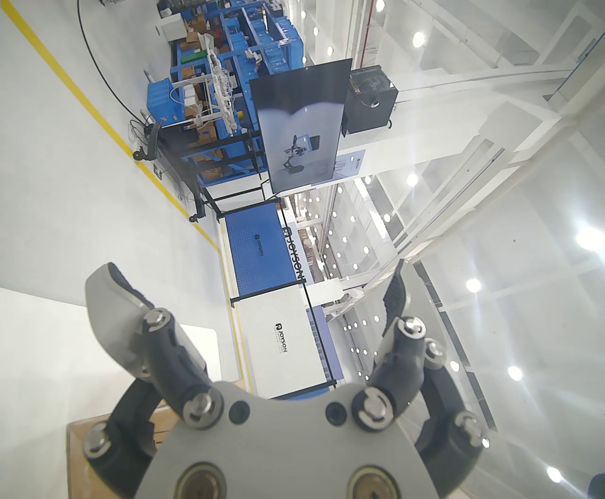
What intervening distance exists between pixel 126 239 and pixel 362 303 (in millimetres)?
7490

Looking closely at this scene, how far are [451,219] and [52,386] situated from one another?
5985 mm

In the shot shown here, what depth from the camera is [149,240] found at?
1670mm

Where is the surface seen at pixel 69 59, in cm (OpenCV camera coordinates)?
(-133.8, -118.3, 120.7)

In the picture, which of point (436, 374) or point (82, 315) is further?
point (82, 315)

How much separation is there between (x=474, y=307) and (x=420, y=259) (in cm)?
174.8

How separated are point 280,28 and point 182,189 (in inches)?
105.60

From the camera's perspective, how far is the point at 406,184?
5.429 meters

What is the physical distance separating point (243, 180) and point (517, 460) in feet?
23.815

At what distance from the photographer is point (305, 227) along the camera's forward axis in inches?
273.17

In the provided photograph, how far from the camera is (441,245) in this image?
549.7 cm

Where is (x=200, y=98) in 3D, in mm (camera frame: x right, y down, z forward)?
(-1166, -2037, 2875)

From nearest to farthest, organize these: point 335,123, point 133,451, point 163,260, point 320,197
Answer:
point 133,451 → point 163,260 → point 335,123 → point 320,197

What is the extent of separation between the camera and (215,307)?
2.672 meters

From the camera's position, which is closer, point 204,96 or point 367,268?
point 204,96

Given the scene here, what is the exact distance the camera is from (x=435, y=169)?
15.677 feet

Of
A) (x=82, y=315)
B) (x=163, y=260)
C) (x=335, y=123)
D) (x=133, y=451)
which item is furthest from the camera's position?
(x=335, y=123)

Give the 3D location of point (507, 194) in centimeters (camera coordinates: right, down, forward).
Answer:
(410.1, -110.5, 400.8)

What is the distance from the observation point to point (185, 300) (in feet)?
6.540

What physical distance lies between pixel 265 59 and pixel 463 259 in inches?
213.58

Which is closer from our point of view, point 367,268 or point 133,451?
point 133,451

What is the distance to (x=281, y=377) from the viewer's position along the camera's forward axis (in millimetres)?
2910

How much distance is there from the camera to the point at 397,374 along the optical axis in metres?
0.066
